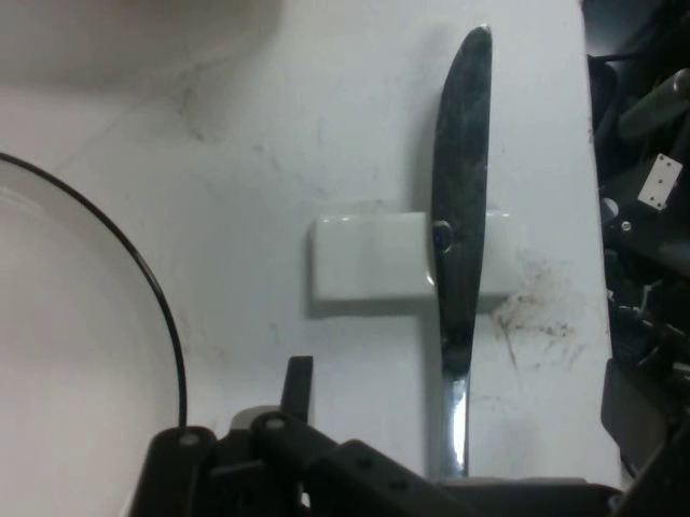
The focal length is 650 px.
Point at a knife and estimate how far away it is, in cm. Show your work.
Location: (458, 214)
Endpoints: (429, 249), (483, 252)
Size in pixels = √((483 - 429)² + (252 - 249)²) = 54 px
True size ≈ 1.8 cm
Distance from the camera = focal length × true size / size in pixels = 650 × 1.8 / 54 = 21.7 cm
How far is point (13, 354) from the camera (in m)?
0.23
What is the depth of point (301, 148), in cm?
24.0
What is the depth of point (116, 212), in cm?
23.8
